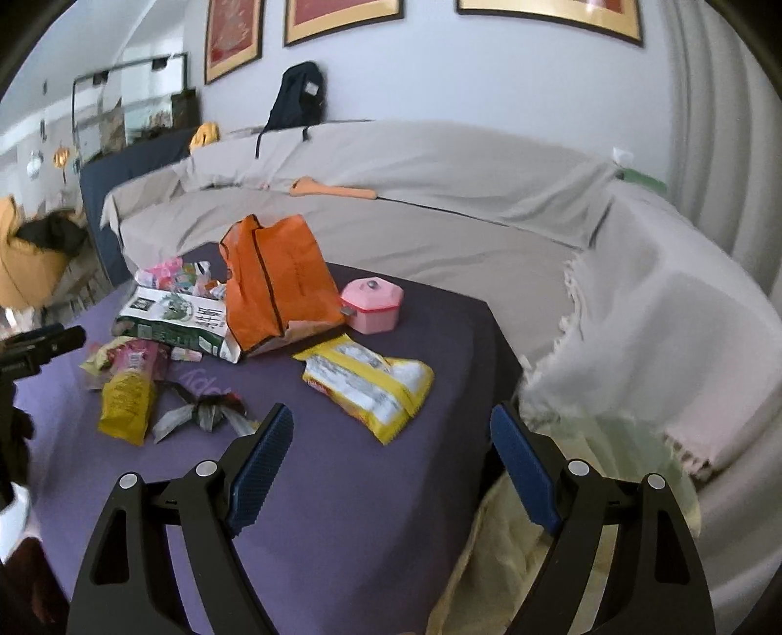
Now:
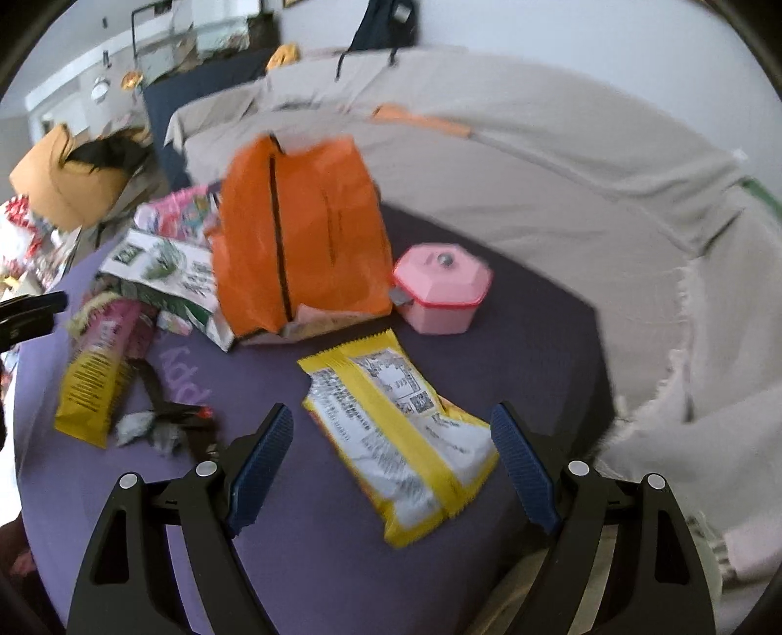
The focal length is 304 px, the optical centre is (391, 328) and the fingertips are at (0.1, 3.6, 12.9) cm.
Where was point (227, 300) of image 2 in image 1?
[238, 324]
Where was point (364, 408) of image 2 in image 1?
[342, 366]
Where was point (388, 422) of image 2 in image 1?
[359, 369]
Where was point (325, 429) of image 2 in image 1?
[320, 384]
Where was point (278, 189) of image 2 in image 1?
[261, 251]
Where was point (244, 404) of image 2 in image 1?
[260, 390]
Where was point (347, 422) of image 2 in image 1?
[334, 376]
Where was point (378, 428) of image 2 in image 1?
[353, 374]
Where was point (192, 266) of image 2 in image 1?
[198, 311]
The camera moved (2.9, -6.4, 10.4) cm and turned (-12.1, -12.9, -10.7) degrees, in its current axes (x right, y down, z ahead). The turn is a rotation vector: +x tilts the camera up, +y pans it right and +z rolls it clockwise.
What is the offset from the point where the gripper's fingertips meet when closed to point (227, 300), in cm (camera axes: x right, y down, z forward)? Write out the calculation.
Match in image 1: (238, 324)
Lens distortion: large, but it mostly cancels out here
Corrected for the turn = (238, 324) rotated by (12.1, 12.9, 10.7) degrees = (322, 241)
Parallax in x = 322 − 227 = 95 px
Pixels from centre = 322 − 391 = -69 px
Depth = (focal length × move right − pixels from centre × move ahead) ÷ parallax = (304 × 2.9 − (-69) × 10.4) ÷ 95 = (881.6 − (-717.6)) ÷ 95 = 1599.2 ÷ 95 = 16.8 cm
Right of the camera ≈ -10.2 cm
Down from the camera ≈ -1.7 cm
From the fingertips = (right, down, depth) − fingertips = (-10.2, -1.7, 16.8) − (0.1, 3.6, 12.9) = (-10.3, -5.3, 3.9) cm
Would the fingertips close on that exact spot? no
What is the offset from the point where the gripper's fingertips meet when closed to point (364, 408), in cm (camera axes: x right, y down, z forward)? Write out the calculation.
Match in image 1: (342, 366)
Lens distortion: small
Corrected for the turn = (342, 366) rotated by (12.1, 12.9, 10.7) degrees = (411, 298)
Parallax in y = 298 − 408 = -110 px
Pixels from centre = 298 − 328 = -30 px
Depth = (focal length × move down − pixels from centre × move ahead) ÷ parallax = (304 × (-6.4) − (-30) × 10.4) ÷ (-110) = (-1945.6 − (-312)) ÷ (-110) = -1633.6 ÷ (-110) = 14.9 cm
Right of the camera = (x − centre x) × depth ÷ focal length = (364 − 391) × 14.9 ÷ 304 = -1.3 cm
Down from the camera = (y − centre y) × depth ÷ focal length = (408 − 328) × 14.9 ÷ 304 = 3.9 cm
From the fingertips = (right, down, depth) − fingertips = (-1.3, 3.9, 14.9) − (0.1, 3.6, 12.9) = (-1.4, 0.3, 2.0) cm
Would the fingertips close on that exact spot? no
